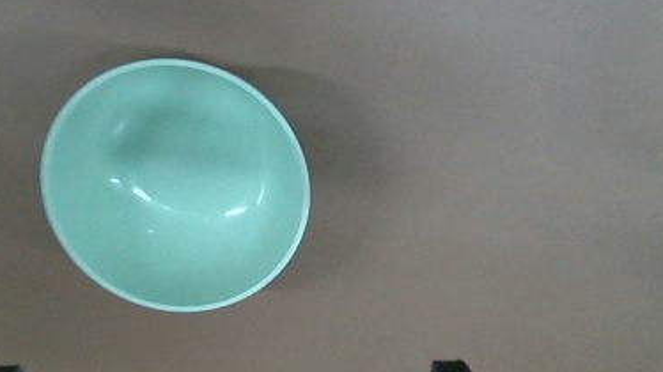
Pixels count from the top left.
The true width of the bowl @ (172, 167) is 136 mm.
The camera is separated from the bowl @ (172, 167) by 390 mm.
